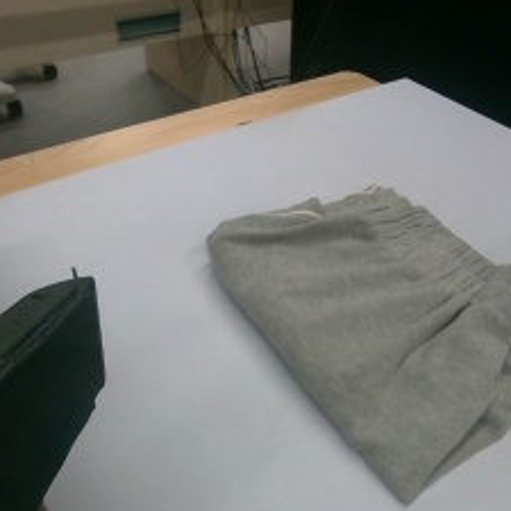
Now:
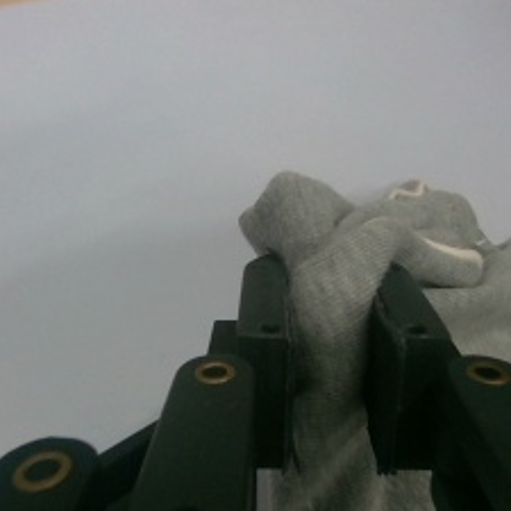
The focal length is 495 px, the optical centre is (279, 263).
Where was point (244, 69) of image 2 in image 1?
[286, 158]
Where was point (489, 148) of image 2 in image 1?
[436, 180]
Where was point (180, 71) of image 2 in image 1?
[253, 163]
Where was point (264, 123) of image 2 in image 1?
[298, 180]
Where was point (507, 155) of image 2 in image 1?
[448, 182]
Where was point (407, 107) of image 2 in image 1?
[382, 166]
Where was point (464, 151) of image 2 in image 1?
[419, 182]
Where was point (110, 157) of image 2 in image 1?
[221, 199]
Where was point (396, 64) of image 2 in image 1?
[376, 147]
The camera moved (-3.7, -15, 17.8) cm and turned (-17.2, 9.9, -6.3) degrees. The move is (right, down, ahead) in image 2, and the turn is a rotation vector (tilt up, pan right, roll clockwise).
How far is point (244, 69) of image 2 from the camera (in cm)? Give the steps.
Match in image 1: (286, 158)
Lens distortion: small
Corrected for the turn = (286, 158) rotated by (17.2, -9.9, 6.3) degrees = (217, -19)
Disparity in y = -19 - 69 = -88 px
Pixels from centre = -19 - 263 = -282 px
Depth = (focal length × move down - pixels from centre × move ahead) / disparity = (495 × (-15) - (-282) × 17.8) / (-88) = (-7425 - (-5019.6)) / (-88) = -2405.4 / (-88) = 27.3 cm
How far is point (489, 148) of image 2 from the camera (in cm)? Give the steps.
Match in image 1: (436, 180)
Lens distortion: small
Corrected for the turn = (436, 180) rotated by (17.2, -9.9, 6.3) degrees = (373, 36)
Disparity in x = 373 - 489 = -116 px
Pixels from centre = 373 - 279 = 94 px
Depth = (focal length × move right - pixels from centre × move ahead) / disparity = (495 × (-3.7) - 94 × 17.8) / (-116) = (-1831.5 - 1673.2) / (-116) = -3504.7 / (-116) = 30.2 cm
